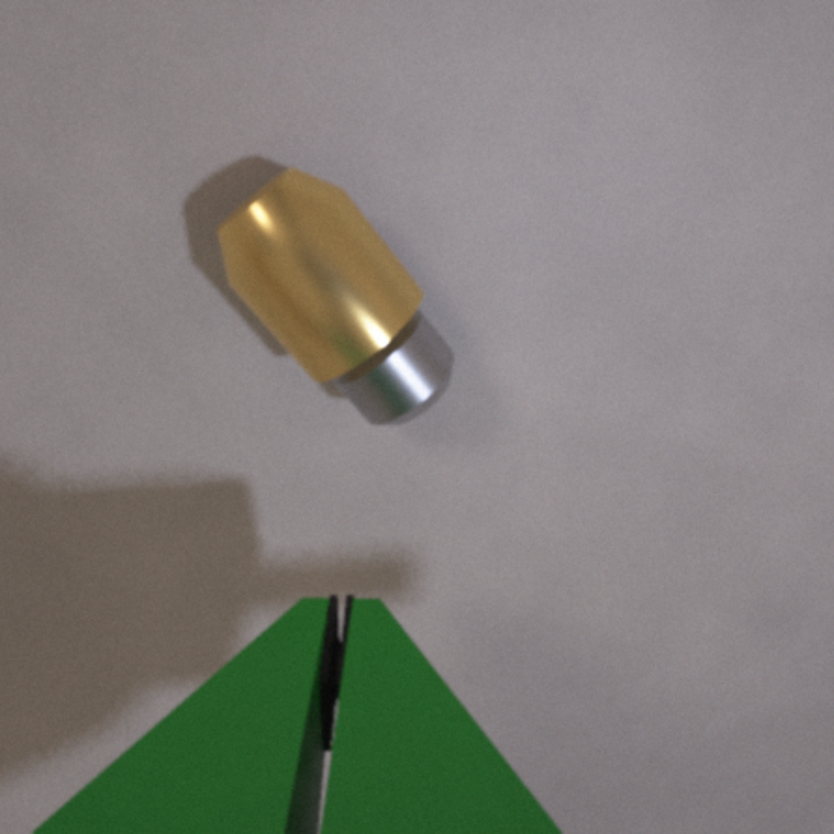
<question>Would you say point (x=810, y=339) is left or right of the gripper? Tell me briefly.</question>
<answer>To reach point (x=810, y=339), the hand has to go right.</answer>
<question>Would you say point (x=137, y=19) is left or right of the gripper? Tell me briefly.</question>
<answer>To reach point (x=137, y=19), the hand has to go left.</answer>
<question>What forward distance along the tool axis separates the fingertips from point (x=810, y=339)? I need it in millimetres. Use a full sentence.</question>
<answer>Moving straight along its axis, the tool tip reaches the level of point (x=810, y=339) after 59 mm.</answer>
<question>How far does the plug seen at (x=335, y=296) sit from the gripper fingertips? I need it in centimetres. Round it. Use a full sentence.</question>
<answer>The Euclidean distance from the gripper fingertips to the plug seen at (x=335, y=296) is 5 cm.</answer>
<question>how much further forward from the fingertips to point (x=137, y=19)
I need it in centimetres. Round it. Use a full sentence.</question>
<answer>Counting only the direction the gripper points, point (x=137, y=19) is ahead of the jaw tips by 5 cm.</answer>
